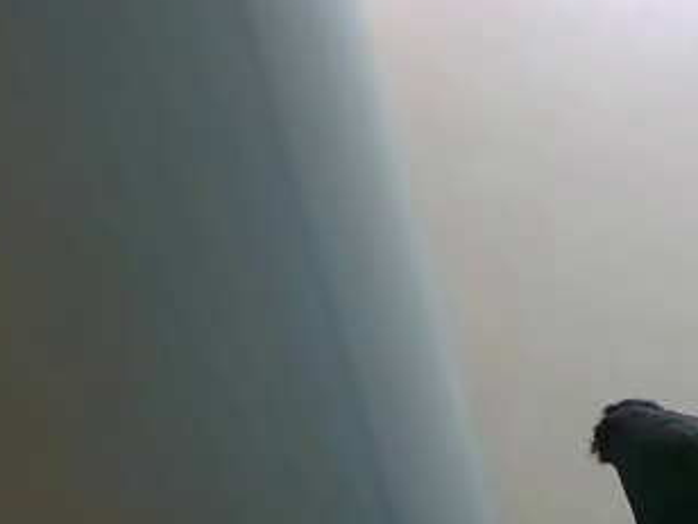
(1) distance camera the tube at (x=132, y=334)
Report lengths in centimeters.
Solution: 5.5 centimeters.
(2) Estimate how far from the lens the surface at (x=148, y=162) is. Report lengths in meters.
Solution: Somewhere near 0.053 meters.
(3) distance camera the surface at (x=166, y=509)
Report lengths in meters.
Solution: It's about 0.057 meters away.
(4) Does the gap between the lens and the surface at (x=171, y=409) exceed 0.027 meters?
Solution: Yes.
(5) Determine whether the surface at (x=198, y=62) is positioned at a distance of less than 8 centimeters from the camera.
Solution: Yes.
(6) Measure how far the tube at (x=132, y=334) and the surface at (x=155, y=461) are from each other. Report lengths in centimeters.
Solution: About 0.8 centimeters.
